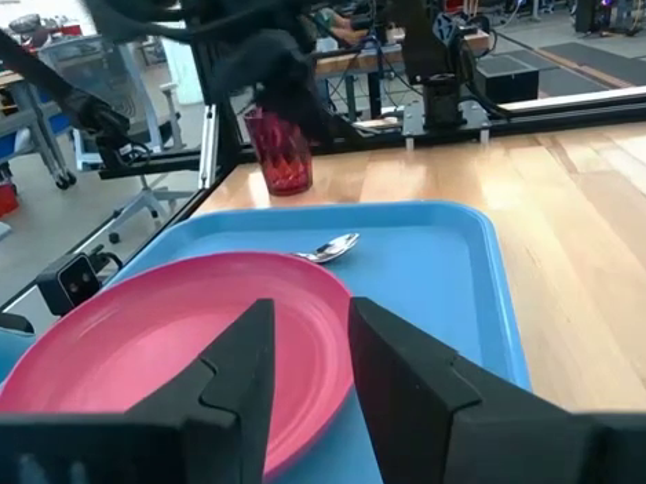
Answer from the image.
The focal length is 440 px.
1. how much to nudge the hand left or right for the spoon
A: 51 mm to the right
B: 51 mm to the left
A
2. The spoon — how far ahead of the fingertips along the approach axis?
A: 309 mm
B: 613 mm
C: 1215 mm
A
